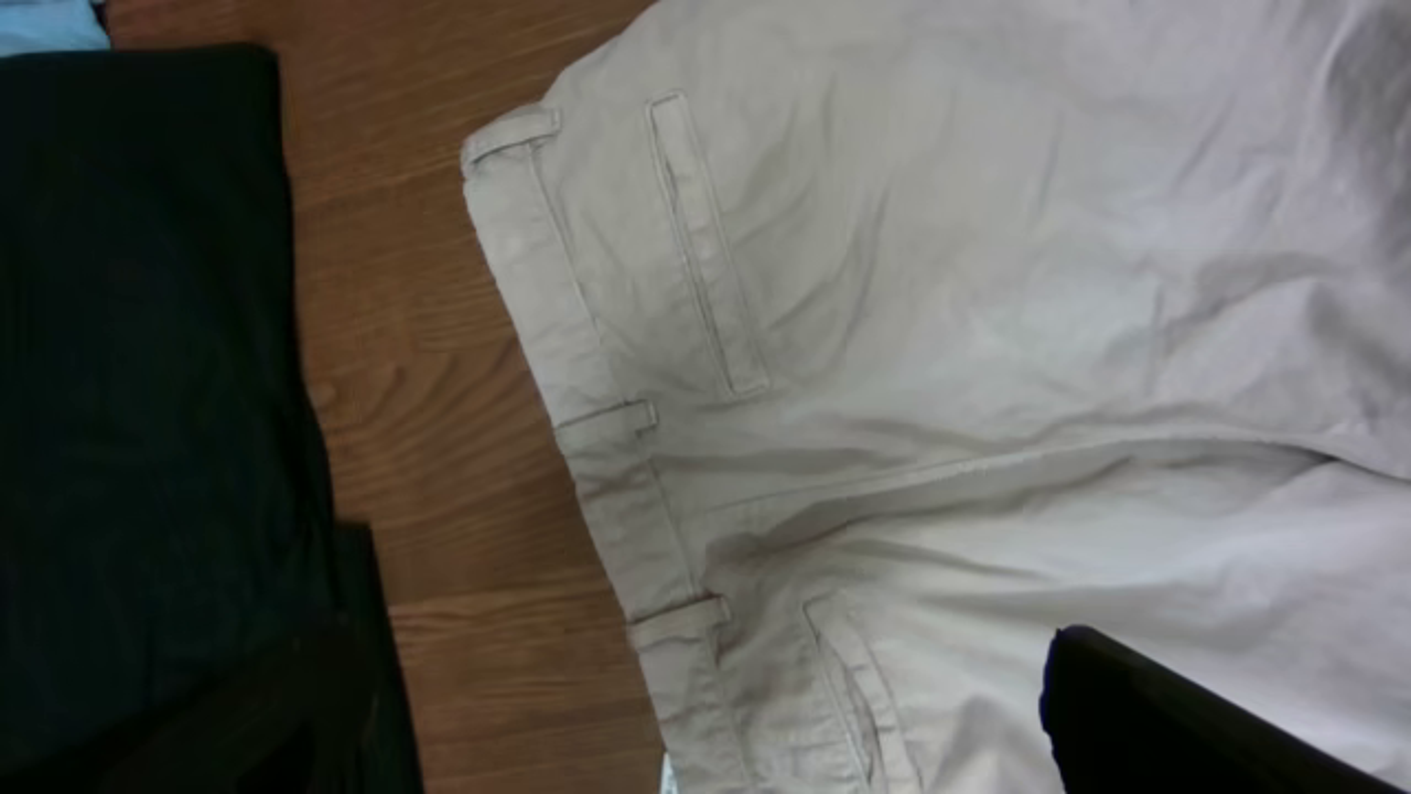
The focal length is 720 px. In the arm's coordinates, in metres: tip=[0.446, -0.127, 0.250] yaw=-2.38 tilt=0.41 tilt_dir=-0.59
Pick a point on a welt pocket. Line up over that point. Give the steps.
Welt pocket: pixel (684, 175)
Where the gripper would land: (755, 439)
Error right in the image: about -0.036 m
Error up in the image: about 0.127 m
Image right, in the arm's axes = (cos(yaw), sin(yaw)) = (cos(-2.38), sin(-2.38)) = (-0.724, -0.690)
Image up, in the arm's axes = (-sin(yaw), cos(yaw)) = (0.690, -0.724)
Move = error right * image right + error up * image up = -0.036 * (-0.724, -0.690) + 0.127 * (0.690, -0.724) = (0.114, -0.067) m
Target = tip + move = (0.446, -0.127) + (0.114, -0.067) = (0.560, -0.194) m
Length of the move = sqrt(0.114^2 + (-0.067)^2) = 0.132 m
Lined up before the move (within 0.02 m)? 0.132 >= 0.02, so no
